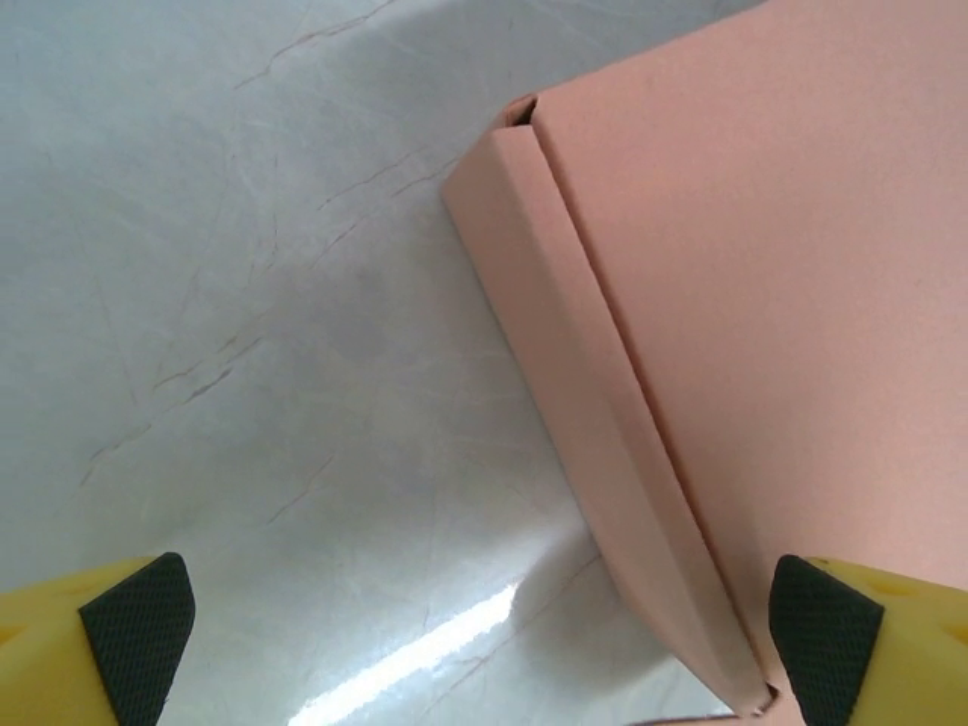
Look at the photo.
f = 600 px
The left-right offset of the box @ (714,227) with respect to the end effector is 35 millimetres to the right.
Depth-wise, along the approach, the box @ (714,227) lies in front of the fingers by 19 millimetres.
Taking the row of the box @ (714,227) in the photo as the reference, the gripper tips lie below it.
